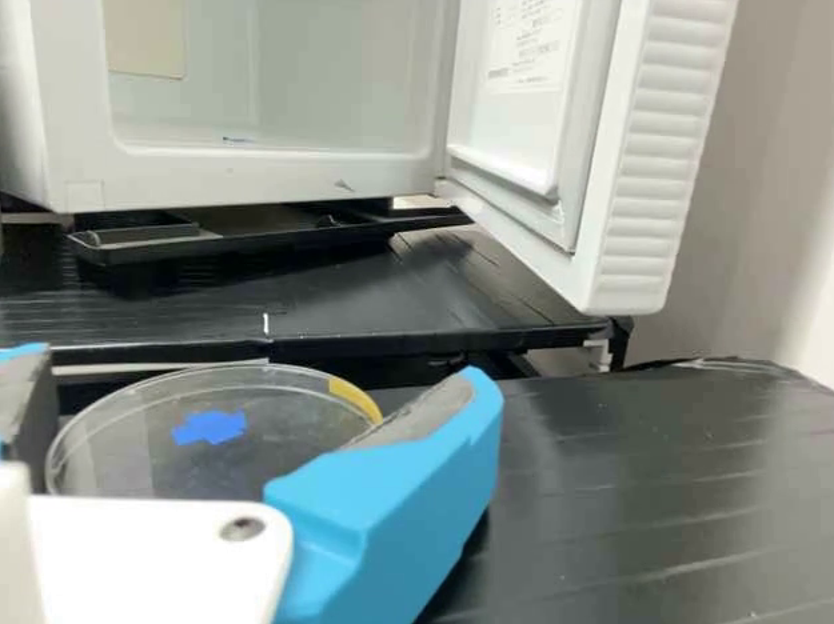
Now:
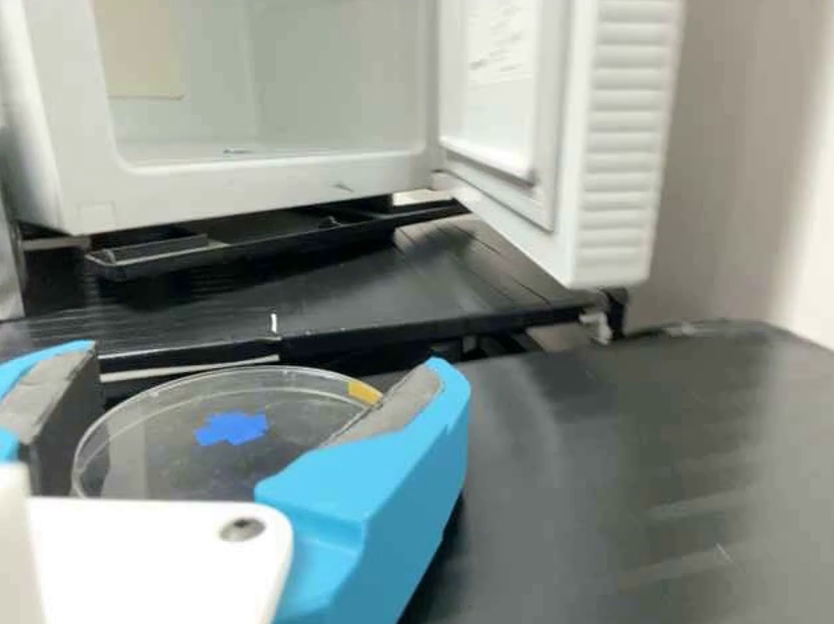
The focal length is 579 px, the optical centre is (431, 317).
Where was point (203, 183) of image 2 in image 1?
[200, 169]
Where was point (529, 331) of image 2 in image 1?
[527, 352]
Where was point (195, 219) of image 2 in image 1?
[188, 206]
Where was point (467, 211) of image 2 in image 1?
[470, 221]
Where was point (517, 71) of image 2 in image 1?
[542, 83]
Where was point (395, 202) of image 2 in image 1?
[395, 205]
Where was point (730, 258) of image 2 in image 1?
[741, 294]
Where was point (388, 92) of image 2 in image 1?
[397, 93]
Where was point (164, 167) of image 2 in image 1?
[161, 149]
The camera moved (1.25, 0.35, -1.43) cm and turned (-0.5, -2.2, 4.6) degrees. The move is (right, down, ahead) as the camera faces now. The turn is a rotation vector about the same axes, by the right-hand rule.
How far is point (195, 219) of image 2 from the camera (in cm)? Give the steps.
Same point in image 1: (188, 206)
Lens distortion: small
Without the rotation = (188, 206) rotated by (0.5, 2.2, -4.6) degrees = (205, 221)
Shift in x = 205 − 195 = 10 px
Pixels from centre = 205 − 431 = -226 px
Depth = (focal length × move right − pixels from centre × move ahead) / shift = (579 × 1.25 − (-226) × (-1.43)) / 10 = (723.75 − 323.18) / 10 = 400.57 / 10 = 40.1 cm
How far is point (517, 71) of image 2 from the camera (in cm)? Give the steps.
Same point in image 1: (542, 83)
Lens distortion: small
Without the rotation = (542, 83) rotated by (0.5, 2.2, -4.6) degrees = (546, 66)
Shift in x = 546 − 517 = 29 px
Pixels from centre = 546 − 431 = 115 px
Depth = (focal length × move right − pixels from centre × move ahead) / shift = (579 × 1.25 − 115 × (-1.43)) / 29 = (723.75 − (-164.45)) / 29 = 888.2 / 29 = 30.6 cm
